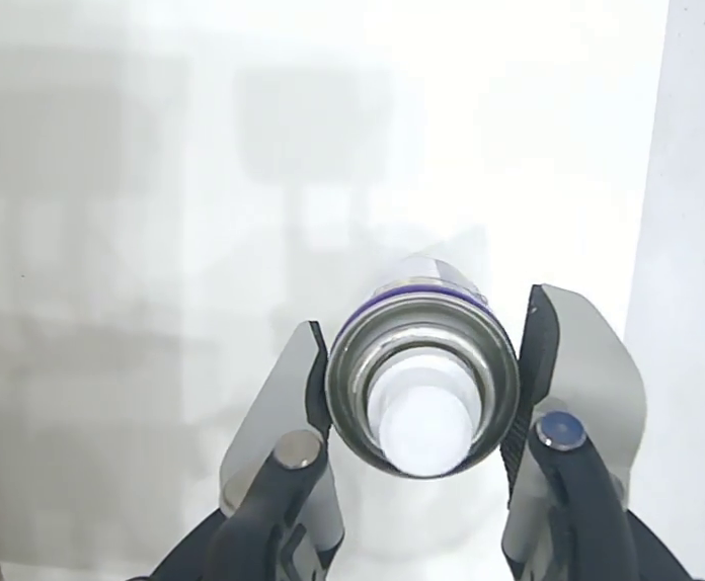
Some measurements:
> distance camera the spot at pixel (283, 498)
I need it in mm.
I'd say 79 millimetres.
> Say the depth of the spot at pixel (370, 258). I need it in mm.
Approximately 205 millimetres.
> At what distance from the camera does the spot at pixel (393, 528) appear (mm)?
Looks like 220 millimetres.
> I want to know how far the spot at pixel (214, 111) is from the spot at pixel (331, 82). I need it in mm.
Estimated: 47 millimetres.
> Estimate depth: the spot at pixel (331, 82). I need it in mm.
The spot at pixel (331, 82) sits about 196 millimetres away.
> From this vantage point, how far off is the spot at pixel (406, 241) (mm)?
About 202 millimetres.
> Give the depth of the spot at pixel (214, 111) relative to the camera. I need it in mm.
Close to 205 millimetres.
